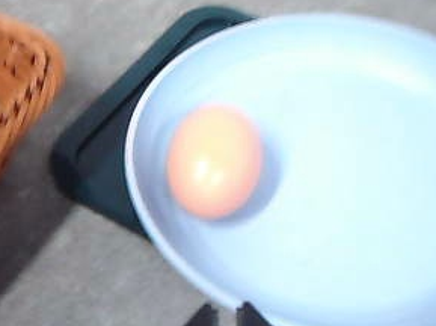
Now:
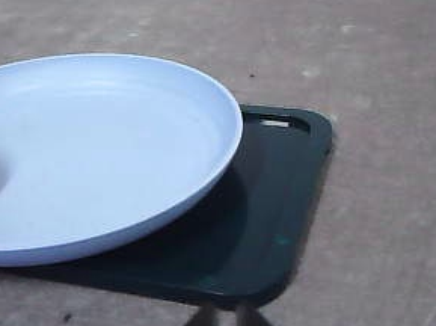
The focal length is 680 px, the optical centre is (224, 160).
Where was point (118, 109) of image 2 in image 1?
[393, 101]
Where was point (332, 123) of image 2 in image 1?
out of view
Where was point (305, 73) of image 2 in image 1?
out of view
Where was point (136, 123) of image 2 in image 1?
[415, 127]
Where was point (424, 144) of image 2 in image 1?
out of view
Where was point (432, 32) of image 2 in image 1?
out of view
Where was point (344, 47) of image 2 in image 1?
out of view
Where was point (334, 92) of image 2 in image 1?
out of view
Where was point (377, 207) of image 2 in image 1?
out of view
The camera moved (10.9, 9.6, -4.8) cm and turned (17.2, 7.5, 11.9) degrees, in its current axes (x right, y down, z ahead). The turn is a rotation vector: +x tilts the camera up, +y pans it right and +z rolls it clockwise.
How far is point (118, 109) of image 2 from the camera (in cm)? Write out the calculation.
Match in image 1: (393, 101)
Lens distortion: small
With the camera's turn undone = (393, 101) rotated by (-17.2, -7.5, -11.9) degrees = (308, 281)
Parallax in x = 308 − 118 = 190 px
Pixels from centre = 308 − 224 = 84 px
Depth = (focal length × move right − pixels from centre × move ahead) / parallax = (680 × 10.9 − 84 × (-4.8)) / 190 = (7412 − (-403.2)) / 190 = 7815.2 / 190 = 41.1 cm
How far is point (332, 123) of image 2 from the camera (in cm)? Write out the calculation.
Match in image 1: out of view, so can't triangulate
Depth ≈ 41.3 cm
